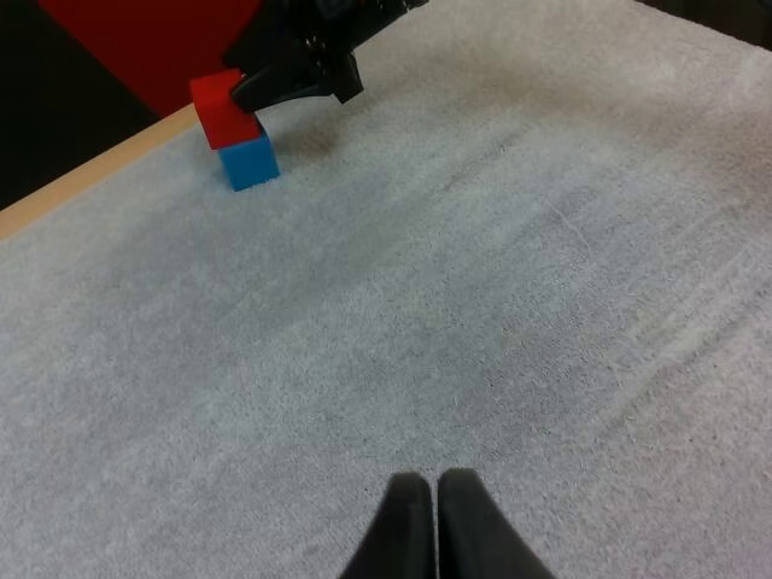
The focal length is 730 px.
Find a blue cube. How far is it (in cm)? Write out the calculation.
Location: (250, 165)
Edges: (226, 171), (272, 154)
Size in the image = √((272 - 226)² + (171 - 154)²) = 49 px
Actual size ≈ 3.8 cm
Distance = focal length × actual size / size in the image = 730 × 3.8 / 49 = 56.6 cm
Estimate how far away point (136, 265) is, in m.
0.539
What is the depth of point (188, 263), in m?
0.535
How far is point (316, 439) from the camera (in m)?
0.434
